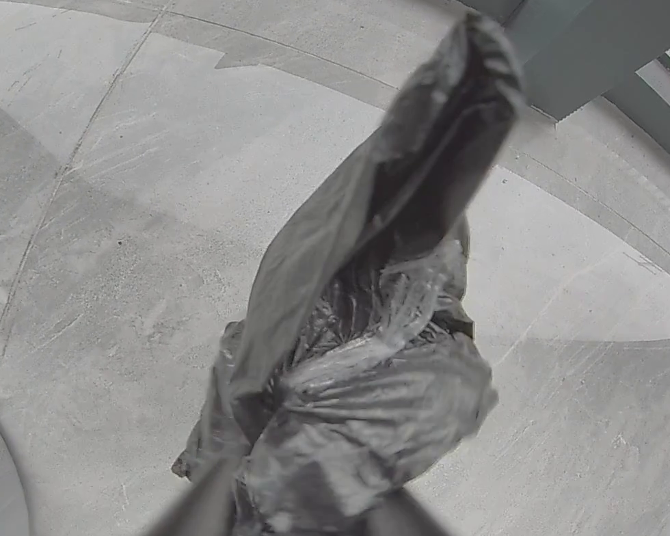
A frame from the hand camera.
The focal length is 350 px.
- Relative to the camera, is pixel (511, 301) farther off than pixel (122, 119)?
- Yes
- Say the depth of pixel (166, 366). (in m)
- 0.178 m
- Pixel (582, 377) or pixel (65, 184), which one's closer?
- Pixel (65, 184)
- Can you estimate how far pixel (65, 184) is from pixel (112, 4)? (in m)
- 0.149 m
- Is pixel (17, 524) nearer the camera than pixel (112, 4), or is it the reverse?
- Pixel (17, 524)
